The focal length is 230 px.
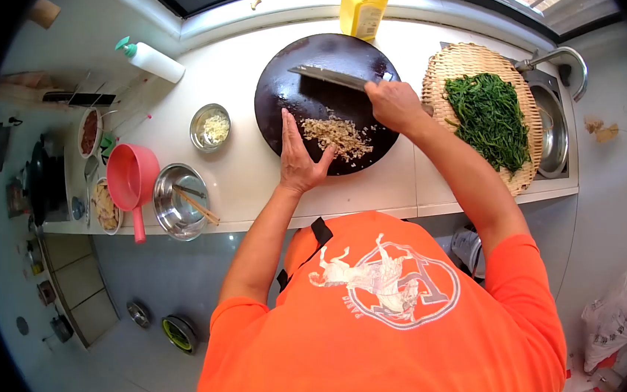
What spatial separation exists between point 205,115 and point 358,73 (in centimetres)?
44.1

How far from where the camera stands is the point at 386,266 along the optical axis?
28.8cm

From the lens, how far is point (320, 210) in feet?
1.934

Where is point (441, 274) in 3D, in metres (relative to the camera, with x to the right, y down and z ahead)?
(0.164, 0.101, 0.248)

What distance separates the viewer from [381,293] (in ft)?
0.821

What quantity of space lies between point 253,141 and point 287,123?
182 millimetres

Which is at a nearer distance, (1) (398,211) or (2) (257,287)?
(2) (257,287)

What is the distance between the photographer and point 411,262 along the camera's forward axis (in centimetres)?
27.6

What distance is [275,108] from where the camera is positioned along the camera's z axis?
0.508 meters

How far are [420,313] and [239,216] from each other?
1.766ft

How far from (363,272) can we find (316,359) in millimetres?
144

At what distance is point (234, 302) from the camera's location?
1.048 feet

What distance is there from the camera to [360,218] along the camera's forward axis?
429 mm

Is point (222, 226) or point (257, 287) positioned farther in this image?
point (222, 226)

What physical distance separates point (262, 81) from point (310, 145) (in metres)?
0.205

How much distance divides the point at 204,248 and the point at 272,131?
4.357ft

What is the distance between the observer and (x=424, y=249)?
1.069 feet

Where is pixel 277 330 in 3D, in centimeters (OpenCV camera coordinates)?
(-4.1, 14.9, 22.0)

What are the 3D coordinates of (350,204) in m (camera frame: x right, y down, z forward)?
(0.094, 0.021, 0.581)

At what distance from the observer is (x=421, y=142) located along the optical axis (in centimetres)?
34.9
